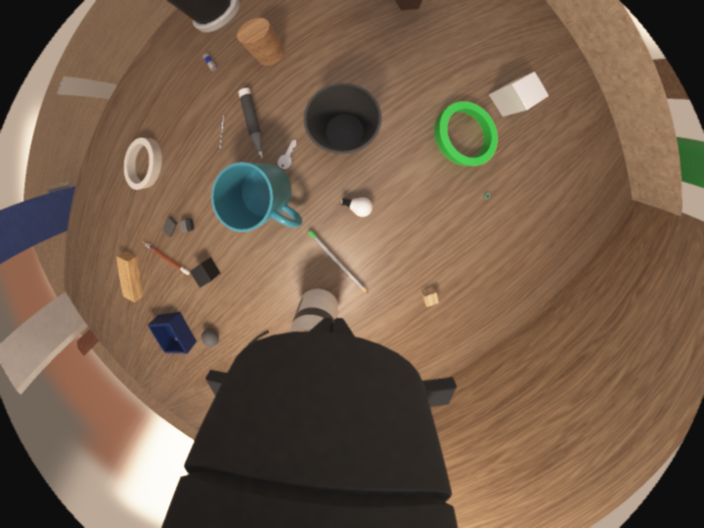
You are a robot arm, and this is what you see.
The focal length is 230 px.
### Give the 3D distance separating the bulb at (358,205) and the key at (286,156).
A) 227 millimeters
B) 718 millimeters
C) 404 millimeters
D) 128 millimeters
D) 128 millimeters

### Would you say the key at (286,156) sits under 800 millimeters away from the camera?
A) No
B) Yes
B) Yes

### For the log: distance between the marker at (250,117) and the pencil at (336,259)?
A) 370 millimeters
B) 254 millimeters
B) 254 millimeters

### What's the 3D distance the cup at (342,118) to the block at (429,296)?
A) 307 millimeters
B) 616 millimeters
A) 307 millimeters

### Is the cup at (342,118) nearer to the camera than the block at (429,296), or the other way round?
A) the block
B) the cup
B) the cup

